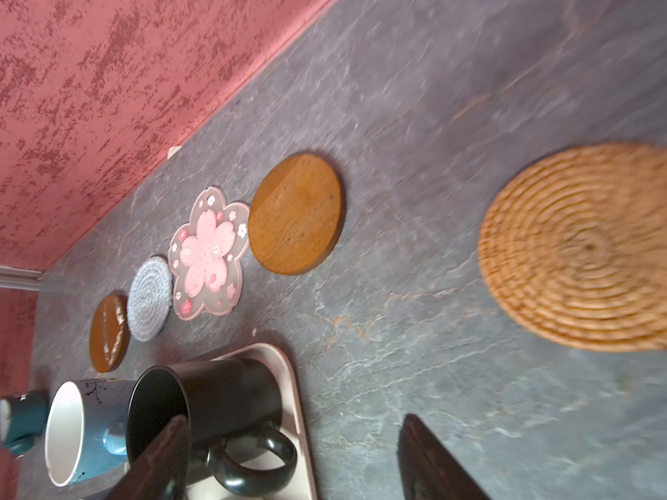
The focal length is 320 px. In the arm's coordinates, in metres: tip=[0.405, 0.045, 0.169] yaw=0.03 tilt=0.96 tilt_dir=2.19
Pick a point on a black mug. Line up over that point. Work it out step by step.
Black mug: at (214, 401)
Where the gripper would land: (437, 396)
Error right in the picture ~ -0.129 m
Error up in the picture ~ -0.006 m
Picture right, in the arm's axes = (cos(yaw), sin(yaw)) = (cos(0.03), sin(0.03)) = (1.000, 0.030)
Picture up, in the arm's axes = (-sin(yaw), cos(yaw)) = (-0.030, 1.000)
Move = error right * picture right + error up * picture up = -0.129 * (1.000, 0.030) + (-0.006) * (-0.030, 1.000) = (-0.129, -0.010) m
New position = tip + move = (0.405, 0.045) + (-0.129, -0.010) = (0.276, 0.035) m
Length of the move = sqrt((-0.129)**2 + (-0.010)**2) = 0.129 m
Lined up already (within 0.02 m)? 0.129 >= 0.02, so no
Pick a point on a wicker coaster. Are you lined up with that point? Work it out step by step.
Wicker coaster: at (613, 248)
Where the gripper would land: (437, 396)
Error right in the picture ~ 0.098 m
Error up in the picture ~ 0.075 m
Picture right, in the arm's axes = (cos(yaw), sin(yaw)) = (cos(0.03), sin(0.03)) = (1.000, 0.030)
Picture up, in the arm's axes = (-sin(yaw), cos(yaw)) = (-0.030, 1.000)
Move = error right * picture right + error up * picture up = 0.098 * (1.000, 0.030) + 0.075 * (-0.030, 1.000) = (0.096, 0.078) m
New position = tip + move = (0.405, 0.045) + (0.096, 0.078) = (0.501, 0.123) m
Length of the move = sqrt(0.096**2 + 0.078**2) = 0.124 m
Lined up (within 0.02 m)? 0.124 >= 0.02, so no
